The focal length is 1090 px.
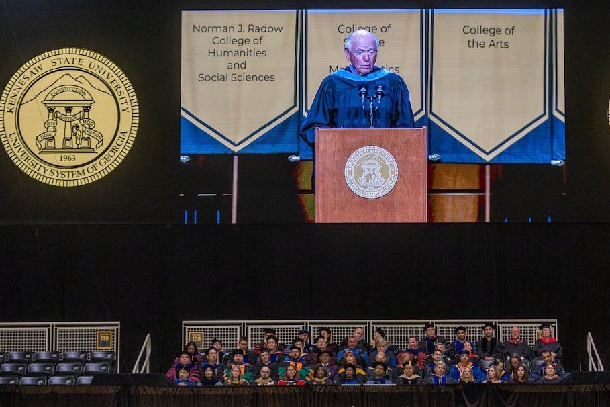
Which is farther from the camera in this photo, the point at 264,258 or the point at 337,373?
the point at 264,258

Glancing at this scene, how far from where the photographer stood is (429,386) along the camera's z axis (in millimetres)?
16273

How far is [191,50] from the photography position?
21465 millimetres

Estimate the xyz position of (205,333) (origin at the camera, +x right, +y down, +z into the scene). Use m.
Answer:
(-1.93, 2.51, 21.12)

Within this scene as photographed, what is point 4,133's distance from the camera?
71.1 ft

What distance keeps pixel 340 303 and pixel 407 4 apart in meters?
5.99

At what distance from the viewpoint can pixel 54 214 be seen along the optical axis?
70.4ft

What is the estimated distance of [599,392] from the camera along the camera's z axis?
16.1 m

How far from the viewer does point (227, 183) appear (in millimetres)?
21120

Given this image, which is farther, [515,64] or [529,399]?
[515,64]

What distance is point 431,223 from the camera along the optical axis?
818 inches

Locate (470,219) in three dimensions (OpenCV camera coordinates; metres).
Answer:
(3.16, 0.30, 20.68)

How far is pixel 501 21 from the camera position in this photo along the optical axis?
69.0 feet

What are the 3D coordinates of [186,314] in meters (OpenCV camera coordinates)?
(-2.29, 2.16, 21.26)

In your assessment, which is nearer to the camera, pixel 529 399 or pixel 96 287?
pixel 529 399

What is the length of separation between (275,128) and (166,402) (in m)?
6.46

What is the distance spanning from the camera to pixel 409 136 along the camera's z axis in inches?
776

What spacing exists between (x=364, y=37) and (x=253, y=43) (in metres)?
2.18

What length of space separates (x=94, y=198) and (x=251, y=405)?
6.68 m

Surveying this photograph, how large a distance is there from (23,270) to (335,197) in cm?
654

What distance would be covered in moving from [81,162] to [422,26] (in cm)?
717
